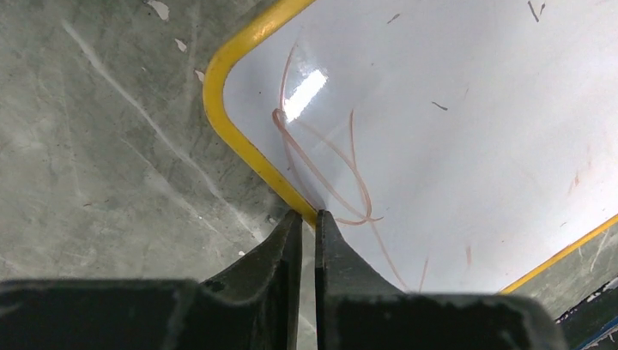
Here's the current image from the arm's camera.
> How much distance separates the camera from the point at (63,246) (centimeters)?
13.4 cm
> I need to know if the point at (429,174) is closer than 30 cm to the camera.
yes
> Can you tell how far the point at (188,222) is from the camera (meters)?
0.142 m
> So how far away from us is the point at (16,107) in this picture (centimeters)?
10.7 cm
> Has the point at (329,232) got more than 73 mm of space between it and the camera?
yes
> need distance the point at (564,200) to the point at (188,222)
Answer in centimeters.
18.6 cm
